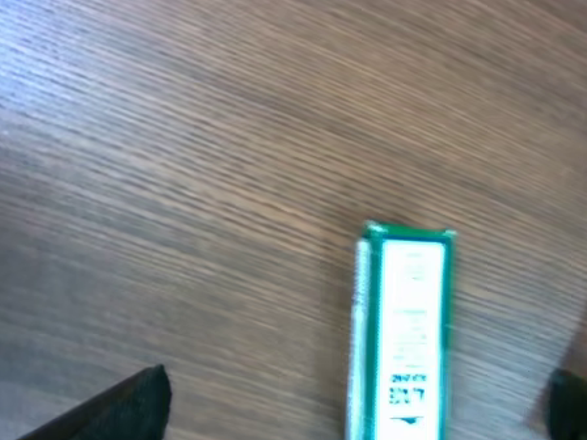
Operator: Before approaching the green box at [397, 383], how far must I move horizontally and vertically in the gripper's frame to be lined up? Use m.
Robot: right: 0.013 and down: 0.034
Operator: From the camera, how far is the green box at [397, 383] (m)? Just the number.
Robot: 0.143
